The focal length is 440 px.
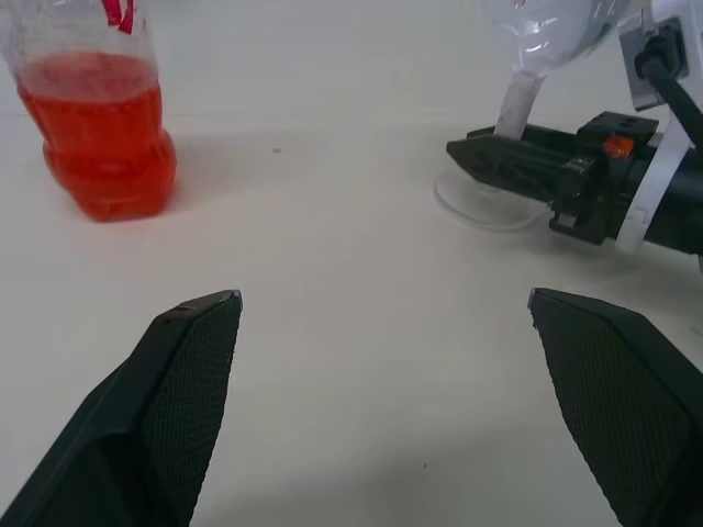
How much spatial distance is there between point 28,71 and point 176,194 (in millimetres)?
91

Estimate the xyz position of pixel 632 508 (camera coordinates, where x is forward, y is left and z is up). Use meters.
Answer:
(0.068, -0.045, -0.038)

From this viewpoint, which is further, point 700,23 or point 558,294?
point 700,23

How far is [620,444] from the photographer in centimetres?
7.1

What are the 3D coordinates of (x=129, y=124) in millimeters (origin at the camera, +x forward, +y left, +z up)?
(201, 104, 67)

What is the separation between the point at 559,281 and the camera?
0.238m

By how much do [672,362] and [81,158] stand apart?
0.236 meters

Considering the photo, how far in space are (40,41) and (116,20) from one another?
30 mm

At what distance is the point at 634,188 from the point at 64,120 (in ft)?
0.866

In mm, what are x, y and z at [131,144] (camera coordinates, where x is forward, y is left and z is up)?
(208, 107, 60)

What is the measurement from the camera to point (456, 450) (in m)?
0.166

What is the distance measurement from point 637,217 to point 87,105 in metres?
0.256

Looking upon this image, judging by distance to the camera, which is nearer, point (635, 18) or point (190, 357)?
point (190, 357)

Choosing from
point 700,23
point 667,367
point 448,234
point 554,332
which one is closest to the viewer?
point 667,367

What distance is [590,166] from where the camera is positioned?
206 millimetres

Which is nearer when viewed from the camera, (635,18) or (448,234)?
(635,18)

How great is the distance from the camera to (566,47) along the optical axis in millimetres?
196

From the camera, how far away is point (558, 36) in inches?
7.66

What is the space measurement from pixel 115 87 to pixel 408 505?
0.681ft

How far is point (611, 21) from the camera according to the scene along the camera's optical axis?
187mm

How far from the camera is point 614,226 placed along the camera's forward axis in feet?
0.699

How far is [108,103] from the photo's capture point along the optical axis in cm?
18.9

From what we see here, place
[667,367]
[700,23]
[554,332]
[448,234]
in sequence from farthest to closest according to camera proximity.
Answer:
[448,234]
[700,23]
[554,332]
[667,367]
